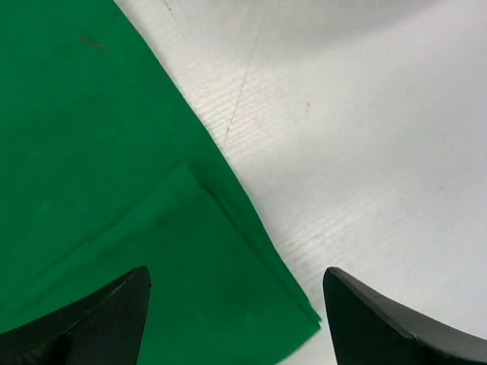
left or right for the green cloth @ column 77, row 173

left

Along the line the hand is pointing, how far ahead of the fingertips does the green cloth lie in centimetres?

7.8

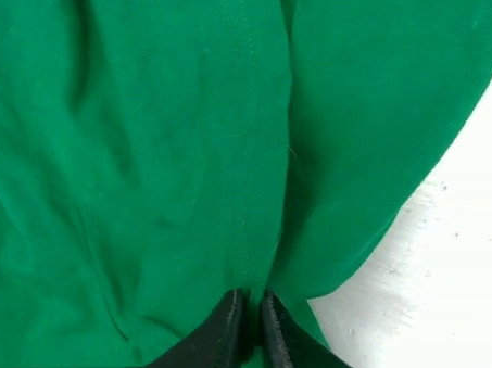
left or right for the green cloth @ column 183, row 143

left

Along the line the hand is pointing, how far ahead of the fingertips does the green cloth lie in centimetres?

6.8

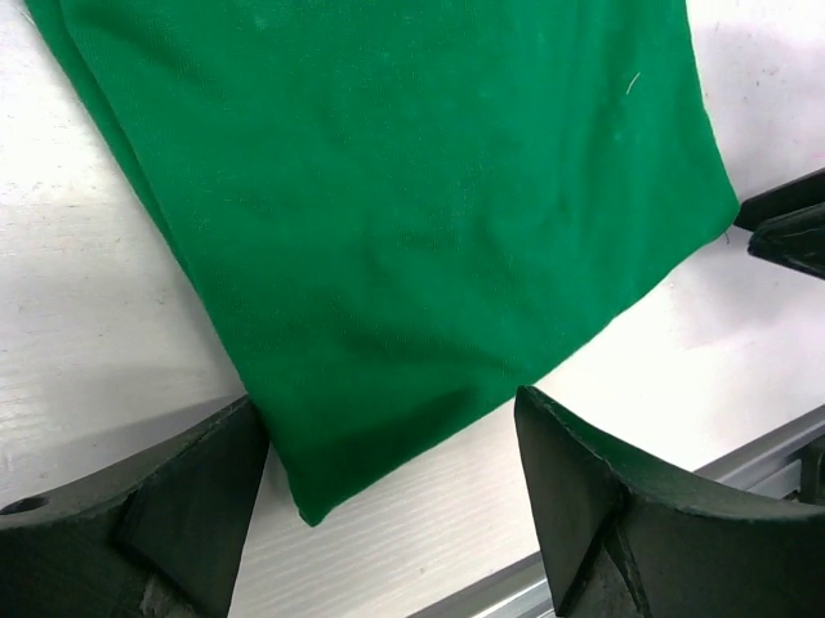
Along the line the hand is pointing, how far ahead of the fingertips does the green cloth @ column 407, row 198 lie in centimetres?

5.4

